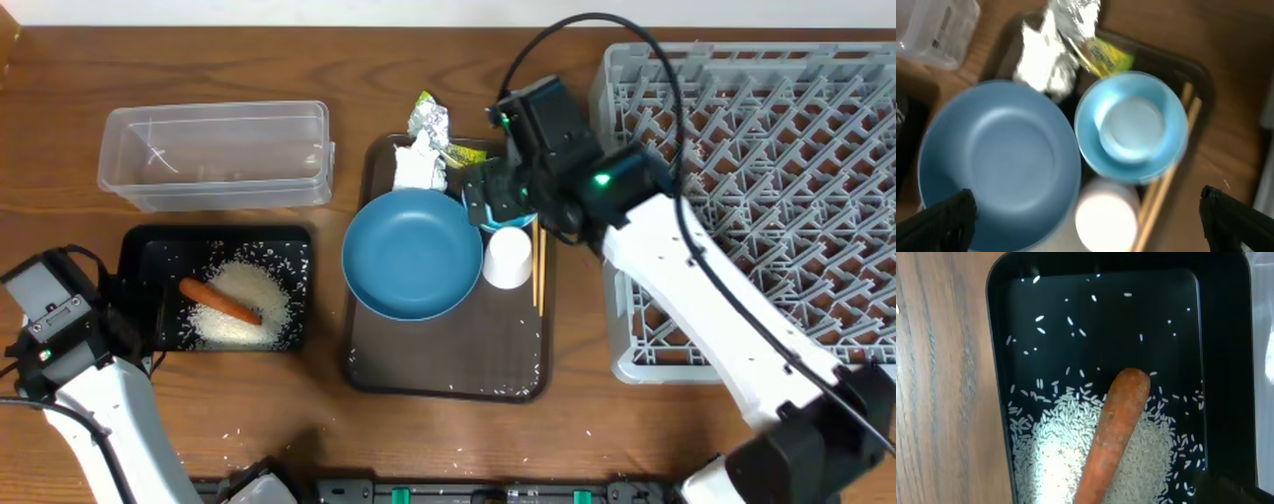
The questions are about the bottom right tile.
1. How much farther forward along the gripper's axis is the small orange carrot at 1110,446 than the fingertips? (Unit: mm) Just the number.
110
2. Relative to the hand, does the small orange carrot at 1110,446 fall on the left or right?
right
